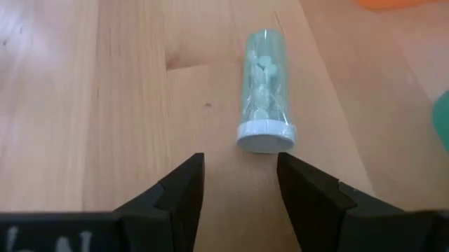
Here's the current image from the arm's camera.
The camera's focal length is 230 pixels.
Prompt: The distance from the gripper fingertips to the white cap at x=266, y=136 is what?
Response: Distance is 2 cm.

